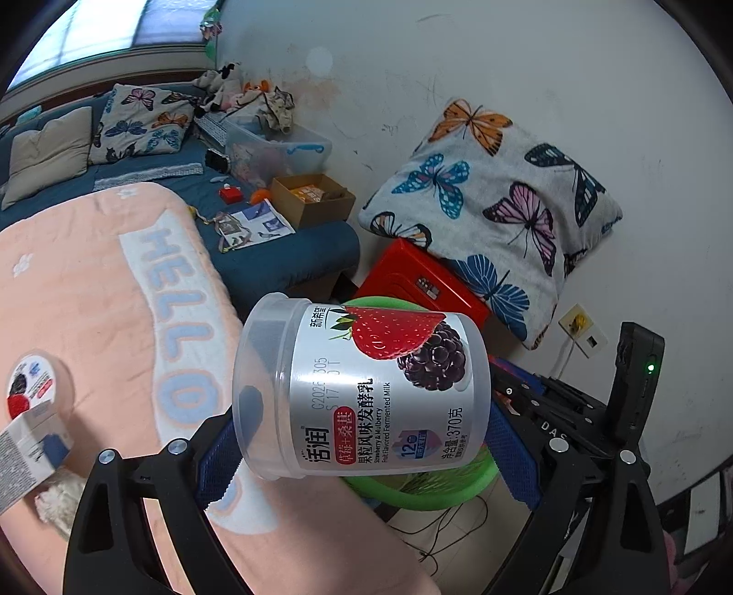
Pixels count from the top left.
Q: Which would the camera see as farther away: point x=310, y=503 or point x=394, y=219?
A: point x=394, y=219
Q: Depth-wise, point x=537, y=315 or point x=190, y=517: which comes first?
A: point x=190, y=517
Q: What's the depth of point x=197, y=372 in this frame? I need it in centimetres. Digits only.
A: 21.1
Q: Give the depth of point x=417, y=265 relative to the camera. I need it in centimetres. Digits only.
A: 60.4
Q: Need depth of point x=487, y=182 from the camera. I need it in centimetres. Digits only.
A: 54.8
